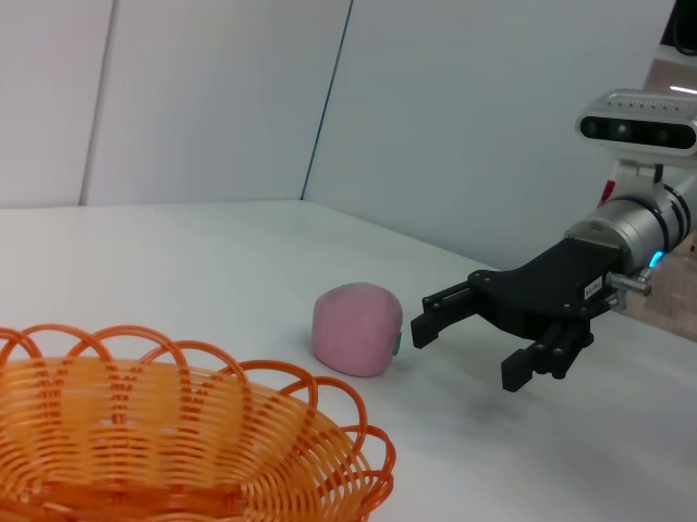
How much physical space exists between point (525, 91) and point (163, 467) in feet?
2.081

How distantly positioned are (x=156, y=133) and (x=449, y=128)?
0.349m

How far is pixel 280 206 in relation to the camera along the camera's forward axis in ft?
2.644

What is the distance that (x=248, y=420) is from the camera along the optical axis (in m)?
0.267

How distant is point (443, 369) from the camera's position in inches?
17.08

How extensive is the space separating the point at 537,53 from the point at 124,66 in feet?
1.457

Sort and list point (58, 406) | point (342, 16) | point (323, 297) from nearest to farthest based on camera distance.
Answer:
point (58, 406), point (323, 297), point (342, 16)

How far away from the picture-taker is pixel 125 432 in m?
0.254

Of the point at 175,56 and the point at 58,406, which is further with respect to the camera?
the point at 175,56

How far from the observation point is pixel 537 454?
35.5 centimetres

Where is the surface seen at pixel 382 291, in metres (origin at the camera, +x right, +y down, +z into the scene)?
(0.025, 0.017, 0.399)

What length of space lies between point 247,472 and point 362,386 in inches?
5.07

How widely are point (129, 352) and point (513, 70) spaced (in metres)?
0.577

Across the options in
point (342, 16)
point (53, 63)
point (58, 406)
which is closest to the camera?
point (58, 406)

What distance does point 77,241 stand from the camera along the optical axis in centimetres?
49.0

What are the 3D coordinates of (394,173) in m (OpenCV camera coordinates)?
(0.067, -0.114, 0.829)

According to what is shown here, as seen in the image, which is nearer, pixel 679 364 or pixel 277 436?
pixel 277 436

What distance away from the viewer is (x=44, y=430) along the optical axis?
24.3cm

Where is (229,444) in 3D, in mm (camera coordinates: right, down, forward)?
(-44, 71, 263)

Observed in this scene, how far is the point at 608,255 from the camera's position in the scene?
1.289ft

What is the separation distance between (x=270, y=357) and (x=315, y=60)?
1.668 ft

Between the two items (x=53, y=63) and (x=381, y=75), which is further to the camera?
(x=381, y=75)

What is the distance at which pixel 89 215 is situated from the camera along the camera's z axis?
0.563m
